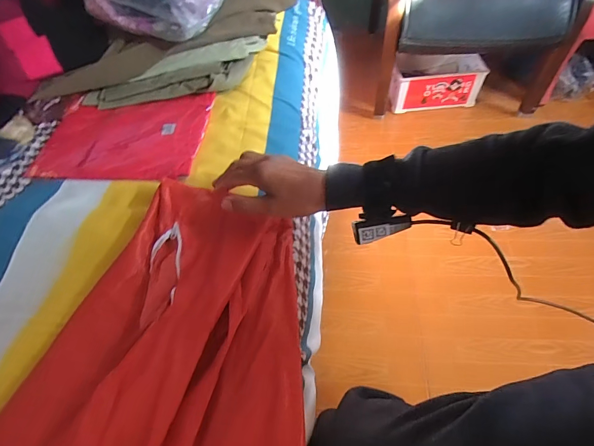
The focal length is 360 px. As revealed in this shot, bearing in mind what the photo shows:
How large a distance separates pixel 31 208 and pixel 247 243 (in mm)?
335

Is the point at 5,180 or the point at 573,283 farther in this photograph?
the point at 573,283

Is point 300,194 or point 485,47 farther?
point 485,47

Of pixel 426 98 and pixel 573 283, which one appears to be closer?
pixel 573 283

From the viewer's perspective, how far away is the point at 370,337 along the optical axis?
94.4cm

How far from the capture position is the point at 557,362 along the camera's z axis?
87.2 cm

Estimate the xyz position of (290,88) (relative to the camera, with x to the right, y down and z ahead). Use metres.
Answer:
(-0.012, -0.260, 0.700)

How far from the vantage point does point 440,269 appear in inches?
41.41

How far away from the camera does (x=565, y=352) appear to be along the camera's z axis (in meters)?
0.89

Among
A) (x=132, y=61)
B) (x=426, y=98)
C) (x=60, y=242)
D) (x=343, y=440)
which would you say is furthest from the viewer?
(x=426, y=98)

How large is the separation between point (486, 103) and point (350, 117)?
534 millimetres

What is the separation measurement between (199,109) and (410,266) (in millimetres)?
732

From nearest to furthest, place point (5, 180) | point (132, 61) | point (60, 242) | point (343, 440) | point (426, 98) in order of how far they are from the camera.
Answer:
point (343, 440), point (60, 242), point (5, 180), point (132, 61), point (426, 98)

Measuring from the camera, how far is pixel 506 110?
1.39m

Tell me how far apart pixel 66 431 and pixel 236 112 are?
0.51 metres

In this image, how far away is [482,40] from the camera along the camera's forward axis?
1101mm

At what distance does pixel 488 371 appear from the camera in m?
0.86

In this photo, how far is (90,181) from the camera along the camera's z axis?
561 mm

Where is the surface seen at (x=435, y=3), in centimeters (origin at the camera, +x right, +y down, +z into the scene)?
(40.3, -64.1, 105.2)

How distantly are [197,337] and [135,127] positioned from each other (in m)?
0.40

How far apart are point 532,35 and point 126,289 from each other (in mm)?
1306

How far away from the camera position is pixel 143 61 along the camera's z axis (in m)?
0.66

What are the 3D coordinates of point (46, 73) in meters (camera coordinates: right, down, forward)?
(-0.437, -0.262, 0.630)
